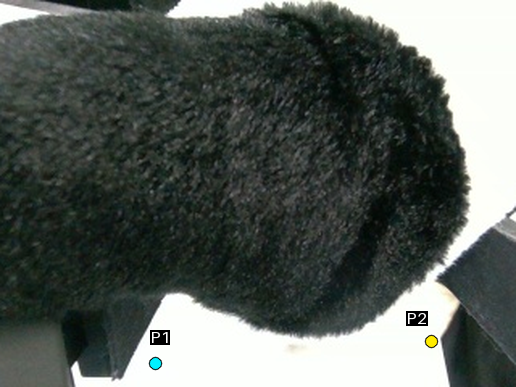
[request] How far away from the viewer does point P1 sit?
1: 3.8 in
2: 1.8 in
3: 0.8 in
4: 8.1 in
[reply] 4
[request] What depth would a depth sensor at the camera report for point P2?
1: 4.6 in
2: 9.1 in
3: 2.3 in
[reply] 2
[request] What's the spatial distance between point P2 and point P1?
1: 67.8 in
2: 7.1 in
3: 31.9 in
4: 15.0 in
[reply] 2
